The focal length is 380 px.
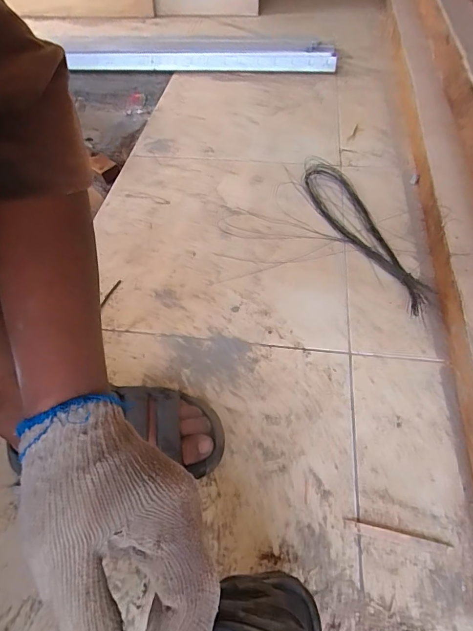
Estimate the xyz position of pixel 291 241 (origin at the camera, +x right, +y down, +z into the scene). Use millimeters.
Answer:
(101, -137, 706)

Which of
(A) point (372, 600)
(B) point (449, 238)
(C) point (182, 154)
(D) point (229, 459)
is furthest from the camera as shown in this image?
(C) point (182, 154)

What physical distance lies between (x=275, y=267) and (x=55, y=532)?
1.823ft

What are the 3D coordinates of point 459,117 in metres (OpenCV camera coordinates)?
(0.454, -0.404, 0.780)

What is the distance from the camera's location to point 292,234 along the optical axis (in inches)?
28.02

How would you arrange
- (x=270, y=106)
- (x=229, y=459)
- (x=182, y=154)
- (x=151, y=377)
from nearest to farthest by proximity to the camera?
1. (x=229, y=459)
2. (x=151, y=377)
3. (x=182, y=154)
4. (x=270, y=106)

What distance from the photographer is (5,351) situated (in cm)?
27.1

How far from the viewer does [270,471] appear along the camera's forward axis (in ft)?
1.541

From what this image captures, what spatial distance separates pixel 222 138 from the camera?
96.9 cm

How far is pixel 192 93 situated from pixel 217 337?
2.807 ft

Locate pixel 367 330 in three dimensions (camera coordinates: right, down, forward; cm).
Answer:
(20.2, 2.3, 59.0)

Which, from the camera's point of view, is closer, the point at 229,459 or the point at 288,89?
the point at 229,459

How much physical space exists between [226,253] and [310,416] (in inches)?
13.02

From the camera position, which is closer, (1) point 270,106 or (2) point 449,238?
(2) point 449,238

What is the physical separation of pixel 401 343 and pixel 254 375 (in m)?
0.228

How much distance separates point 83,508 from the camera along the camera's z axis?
0.608ft

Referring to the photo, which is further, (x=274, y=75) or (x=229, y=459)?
(x=274, y=75)

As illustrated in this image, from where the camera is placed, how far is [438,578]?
400 millimetres

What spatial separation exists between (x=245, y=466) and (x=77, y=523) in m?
0.317

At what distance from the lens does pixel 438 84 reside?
85.7 cm

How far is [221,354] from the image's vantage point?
57.6cm

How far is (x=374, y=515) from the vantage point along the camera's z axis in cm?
43.9

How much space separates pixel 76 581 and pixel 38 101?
0.816 ft
